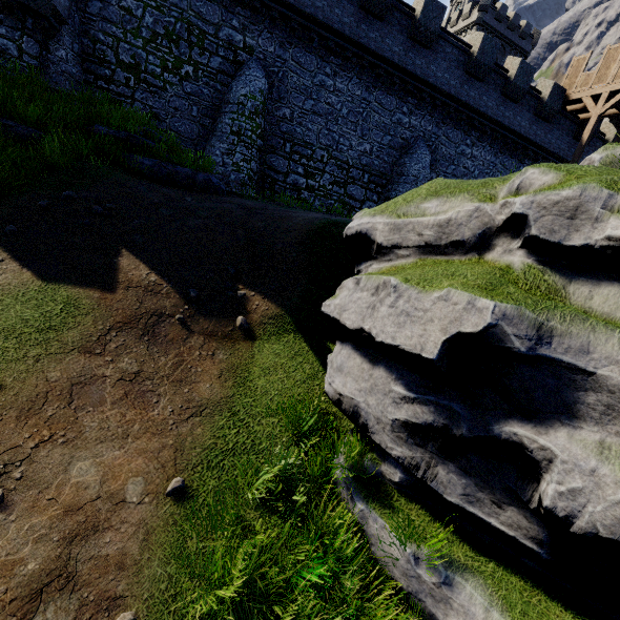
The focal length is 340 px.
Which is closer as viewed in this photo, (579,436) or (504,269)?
(579,436)

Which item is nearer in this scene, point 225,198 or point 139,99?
point 225,198

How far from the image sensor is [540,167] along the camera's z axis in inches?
177

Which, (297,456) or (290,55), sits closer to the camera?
(297,456)

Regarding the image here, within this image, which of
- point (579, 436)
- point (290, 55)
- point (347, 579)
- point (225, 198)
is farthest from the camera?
point (290, 55)

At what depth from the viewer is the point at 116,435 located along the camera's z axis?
5.00 meters

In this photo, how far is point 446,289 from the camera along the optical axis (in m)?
3.79

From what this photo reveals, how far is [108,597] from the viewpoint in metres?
3.58

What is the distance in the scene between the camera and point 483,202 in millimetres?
4637

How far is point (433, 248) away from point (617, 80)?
23.6 meters

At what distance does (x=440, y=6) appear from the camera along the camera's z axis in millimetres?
17377

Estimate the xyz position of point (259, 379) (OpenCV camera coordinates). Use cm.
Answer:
(-109, 149, 712)

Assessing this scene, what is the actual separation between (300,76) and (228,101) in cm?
411

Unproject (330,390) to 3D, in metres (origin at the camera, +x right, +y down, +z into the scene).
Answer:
(0.34, 1.38, 5.76)

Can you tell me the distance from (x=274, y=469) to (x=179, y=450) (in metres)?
1.57

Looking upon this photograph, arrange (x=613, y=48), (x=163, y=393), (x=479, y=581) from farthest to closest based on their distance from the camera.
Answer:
(x=613, y=48), (x=163, y=393), (x=479, y=581)

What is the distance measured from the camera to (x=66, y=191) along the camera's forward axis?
845 centimetres

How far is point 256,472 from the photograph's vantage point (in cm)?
526

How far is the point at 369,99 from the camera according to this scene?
1874 cm

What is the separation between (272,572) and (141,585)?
1.53 m

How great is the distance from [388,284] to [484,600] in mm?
3859

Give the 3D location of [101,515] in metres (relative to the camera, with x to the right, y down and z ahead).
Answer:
(-2.64, 2.59, 4.14)

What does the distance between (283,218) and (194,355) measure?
6005 millimetres
